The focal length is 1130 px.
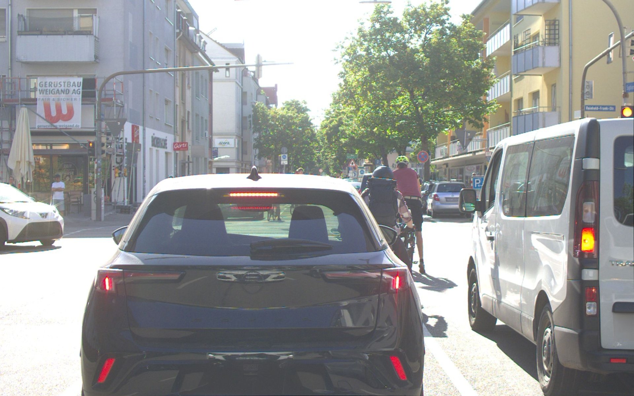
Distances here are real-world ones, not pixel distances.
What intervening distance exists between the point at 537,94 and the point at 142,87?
19.6 m

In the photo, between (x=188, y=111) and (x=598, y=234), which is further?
(x=188, y=111)

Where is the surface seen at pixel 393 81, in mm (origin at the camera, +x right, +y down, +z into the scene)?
(3860, -5534, 55809)

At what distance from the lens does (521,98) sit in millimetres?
60170

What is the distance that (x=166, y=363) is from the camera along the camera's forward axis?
18.0ft

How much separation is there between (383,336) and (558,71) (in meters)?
46.5

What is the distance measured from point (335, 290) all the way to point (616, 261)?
2.40m

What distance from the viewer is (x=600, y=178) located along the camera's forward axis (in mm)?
7185

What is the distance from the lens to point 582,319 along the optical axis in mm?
7127

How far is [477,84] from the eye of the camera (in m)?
56.9

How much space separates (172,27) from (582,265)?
53343mm

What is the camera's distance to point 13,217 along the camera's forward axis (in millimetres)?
25143

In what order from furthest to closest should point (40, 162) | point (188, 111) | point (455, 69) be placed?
1. point (188, 111)
2. point (455, 69)
3. point (40, 162)

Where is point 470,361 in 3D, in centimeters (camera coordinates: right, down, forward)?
(131, 140, 949)

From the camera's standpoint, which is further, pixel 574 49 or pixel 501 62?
pixel 501 62

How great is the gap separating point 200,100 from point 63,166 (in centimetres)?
2592

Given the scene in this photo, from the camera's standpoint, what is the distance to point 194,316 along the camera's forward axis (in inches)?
217

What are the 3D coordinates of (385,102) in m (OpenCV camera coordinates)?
(3.75, -4.81, 59.67)

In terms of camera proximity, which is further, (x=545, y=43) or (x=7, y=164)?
(x=545, y=43)

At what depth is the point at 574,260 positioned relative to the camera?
7.29 meters

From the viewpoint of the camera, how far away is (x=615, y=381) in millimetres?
7156

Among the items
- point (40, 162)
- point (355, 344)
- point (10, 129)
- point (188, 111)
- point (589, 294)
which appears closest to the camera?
point (355, 344)

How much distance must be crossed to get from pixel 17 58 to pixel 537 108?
2501cm
